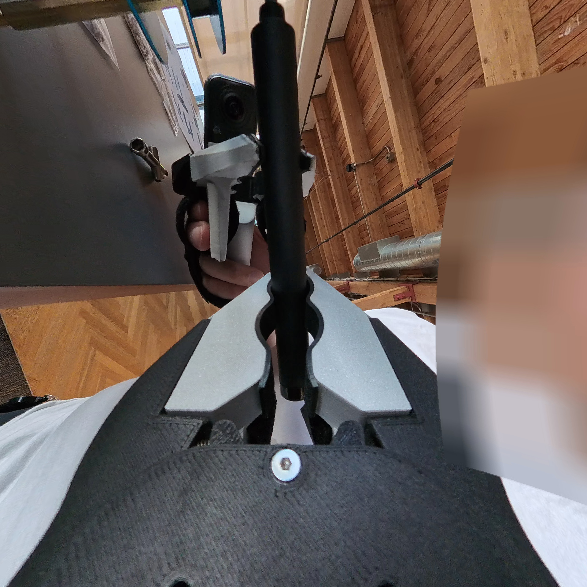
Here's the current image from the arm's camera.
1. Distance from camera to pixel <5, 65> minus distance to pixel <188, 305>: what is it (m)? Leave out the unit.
-3.461
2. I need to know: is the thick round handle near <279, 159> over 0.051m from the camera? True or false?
true
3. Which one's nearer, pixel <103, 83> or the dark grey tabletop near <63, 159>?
dark grey tabletop near <63, 159>
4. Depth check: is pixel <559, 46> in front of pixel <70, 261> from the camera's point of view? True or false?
false
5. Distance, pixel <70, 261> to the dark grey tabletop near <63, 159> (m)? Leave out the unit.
0.047
